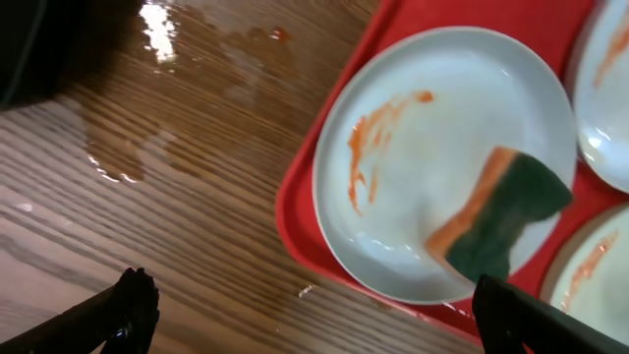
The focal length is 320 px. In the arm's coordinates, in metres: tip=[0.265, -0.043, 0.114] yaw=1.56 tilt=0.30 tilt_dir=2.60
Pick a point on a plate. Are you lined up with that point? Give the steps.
Plate: pixel (457, 93)
Going straight down, the gripper lands at: (286, 196)
Gap right in the picture ≈ 0.118 m
Gap up in the picture ≈ 0.065 m
Picture right, in the arm's axes = (cos(yaw), sin(yaw)) = (cos(1.56), sin(1.56)) = (0.011, 1.000)
Picture up, in the arm's axes = (-sin(yaw), cos(yaw)) = (-1.000, 0.011)
Move = gap right × picture right + gap up × picture up = 0.118 × (0.011, 1.000) + 0.065 × (-1.000, 0.011) = (-0.064, 0.119) m
Target = tip + move = (0.265, -0.043) + (-0.064, 0.119) = (0.201, 0.076) m
Distance to move = √((-0.064)² + 0.119²) = 0.135 m
Lined up (within 0.02 m)? 0.135 ≥ 0.02, so no
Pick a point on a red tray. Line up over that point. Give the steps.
Red tray: pixel (543, 23)
Going straight down, the gripper lands at: (286, 196)
Gap right in the picture ≈ 0.179 m
Gap up in the picture ≈ 0.114 m
Picture right, in the arm's axes = (cos(yaw), sin(yaw)) = (cos(1.56), sin(1.56)) = (0.011, 1.000)
Picture up, in the arm's axes = (-sin(yaw), cos(yaw)) = (-1.000, 0.011)
Move = gap right × picture right + gap up × picture up = 0.179 × (0.011, 1.000) + 0.114 × (-1.000, 0.011) = (-0.112, 0.180) m
Target = tip + move = (0.265, -0.043) + (-0.112, 0.180) = (0.153, 0.137) m
Distance to move = √((-0.112)² + 0.180²) = 0.212 m
Already lined up (within 0.02 m)? 0.212 ≥ 0.02, so no
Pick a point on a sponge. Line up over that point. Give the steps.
Sponge: pixel (521, 193)
Going straight down, the gripper lands at: (286, 196)
Gap right in the picture ≈ 0.151 m
Gap up in the picture ≈ 0.002 m
Picture right, in the arm's axes = (cos(yaw), sin(yaw)) = (cos(1.56), sin(1.56)) = (0.011, 1.000)
Picture up, in the arm's axes = (-sin(yaw), cos(yaw)) = (-1.000, 0.011)
Move = gap right × picture right + gap up × picture up = 0.151 × (0.011, 1.000) + 0.002 × (-1.000, 0.011) = (0.000, 0.151) m
Target = tip + move = (0.265, -0.043) + (0.000, 0.151) = (0.265, 0.108) m
Distance to move = √(0.000² + 0.151²) = 0.151 m
Already lined up (within 0.02 m)? 0.151 ≥ 0.02, so no
